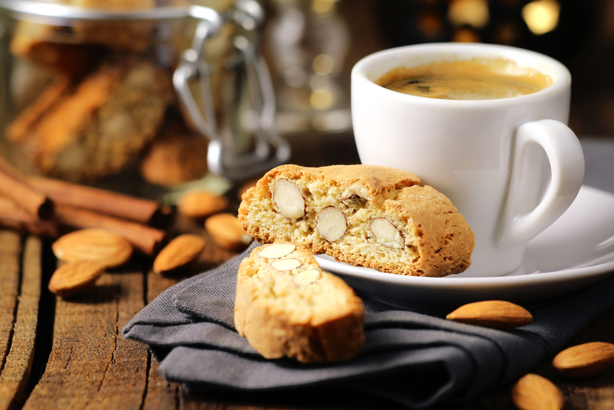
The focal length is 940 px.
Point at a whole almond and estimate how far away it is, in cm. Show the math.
Pixel: (492, 315)
Edge pixels: (448, 314), (532, 316)
Size in pixels = √((532 - 448)² + (316 - 314)²) = 84 px
True size ≈ 2.2 cm
Depth = focal length × true size / size in pixels = 940 × 2.2 / 84 = 24.6 cm
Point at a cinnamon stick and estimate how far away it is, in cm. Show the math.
Pixel: (103, 201)
Edge pixels: (29, 181), (169, 218)
Size in pixels = √((169 - 29)² + (218 - 181)²) = 145 px
True size ≈ 5.4 cm
Depth = focal length × true size / size in pixels = 940 × 5.4 / 145 = 35.0 cm
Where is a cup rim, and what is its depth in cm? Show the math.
Pixel: (469, 53)
Edge pixels: (353, 68), (568, 72)
Size in pixels = √((568 - 353)² + (72 - 68)²) = 215 px
True size ≈ 6.7 cm
Depth = focal length × true size / size in pixels = 940 × 6.7 / 215 = 29.3 cm
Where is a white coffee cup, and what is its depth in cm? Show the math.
Pixel: (475, 146)
Edge pixels: (357, 63), (573, 233)
Size in pixels = √((573 - 357)² + (233 - 63)²) = 275 px
True size ≈ 7.9 cm
Depth = focal length × true size / size in pixels = 940 × 7.9 / 275 = 27.0 cm
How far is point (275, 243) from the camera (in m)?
0.269
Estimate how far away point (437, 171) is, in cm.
27.3
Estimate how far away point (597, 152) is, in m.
0.369
